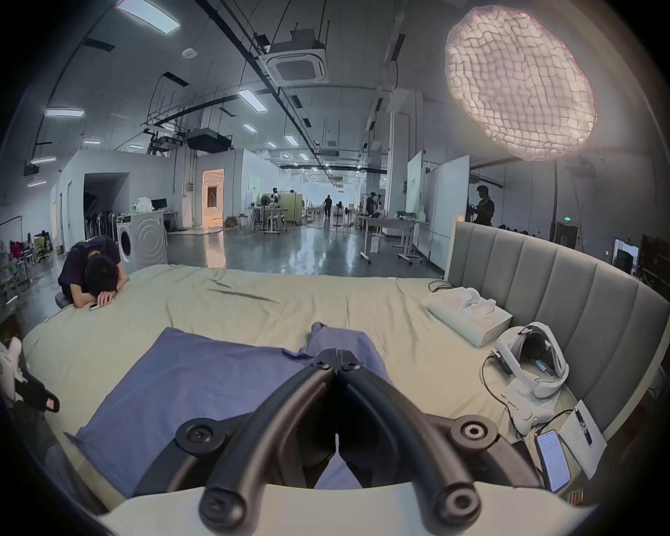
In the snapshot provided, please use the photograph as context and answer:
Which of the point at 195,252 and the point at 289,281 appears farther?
the point at 195,252

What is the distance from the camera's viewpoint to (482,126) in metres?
0.738

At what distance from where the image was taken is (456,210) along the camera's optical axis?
8.107ft

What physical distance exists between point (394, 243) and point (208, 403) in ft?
17.301

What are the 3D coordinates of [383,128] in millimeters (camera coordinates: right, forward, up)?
(1724, 5764, 4937)

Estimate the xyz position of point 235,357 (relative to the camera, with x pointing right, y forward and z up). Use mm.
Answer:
(-248, 425, -221)

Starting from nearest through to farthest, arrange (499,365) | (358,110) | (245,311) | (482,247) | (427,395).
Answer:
(427,395)
(499,365)
(245,311)
(482,247)
(358,110)

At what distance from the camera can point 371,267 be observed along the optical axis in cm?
305.0

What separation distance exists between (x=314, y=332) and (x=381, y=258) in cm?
320.3

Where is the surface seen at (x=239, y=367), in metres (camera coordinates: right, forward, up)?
(-0.224, 0.395, -0.233)

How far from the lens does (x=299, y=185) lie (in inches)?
274.71

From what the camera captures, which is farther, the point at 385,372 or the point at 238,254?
the point at 238,254

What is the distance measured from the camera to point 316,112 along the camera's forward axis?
5777mm

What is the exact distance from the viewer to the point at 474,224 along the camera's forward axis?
82.2 cm

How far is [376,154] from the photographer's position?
21.829ft

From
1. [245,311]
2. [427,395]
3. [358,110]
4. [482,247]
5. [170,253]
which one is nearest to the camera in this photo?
[427,395]

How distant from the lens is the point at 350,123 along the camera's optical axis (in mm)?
6207

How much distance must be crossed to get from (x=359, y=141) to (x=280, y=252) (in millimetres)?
6097

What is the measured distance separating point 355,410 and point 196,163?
9095 millimetres

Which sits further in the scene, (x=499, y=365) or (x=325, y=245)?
(x=325, y=245)

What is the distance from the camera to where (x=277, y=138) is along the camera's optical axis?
6460 millimetres

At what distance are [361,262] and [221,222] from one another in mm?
6158

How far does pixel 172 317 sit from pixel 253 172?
25.203 feet
